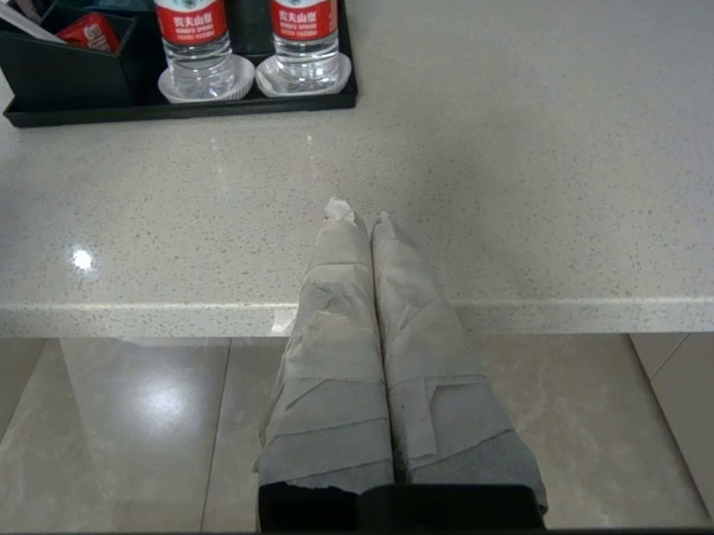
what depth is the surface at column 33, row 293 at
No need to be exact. It's 35 cm away.
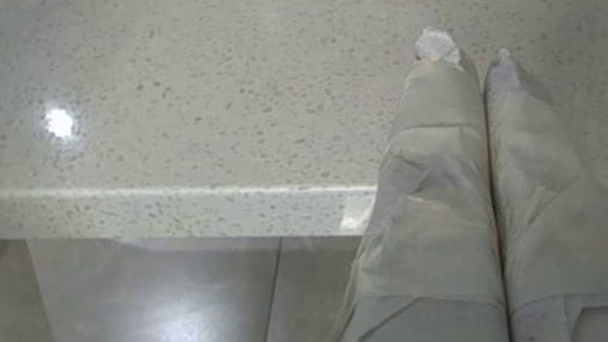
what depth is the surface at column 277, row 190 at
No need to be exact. It's 36 cm away.
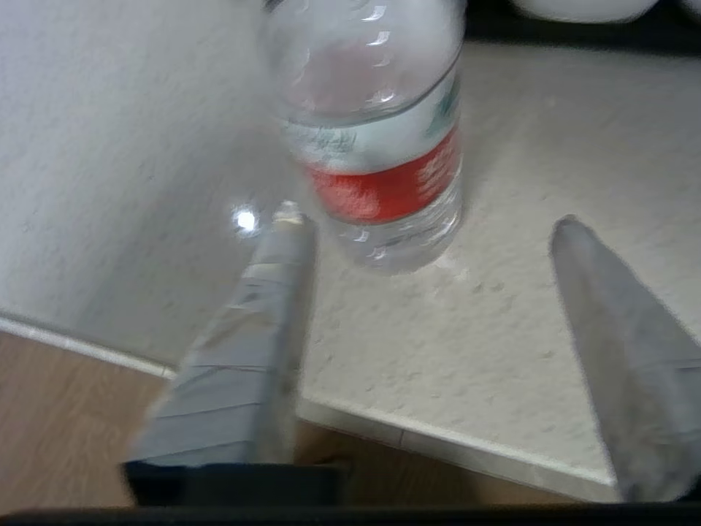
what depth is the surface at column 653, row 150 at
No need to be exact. It's 22 cm away.
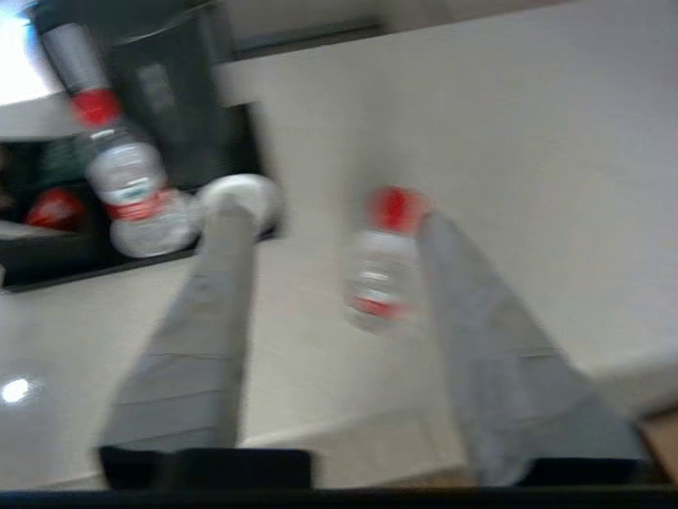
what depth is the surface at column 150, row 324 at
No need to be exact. It's 51 cm away.
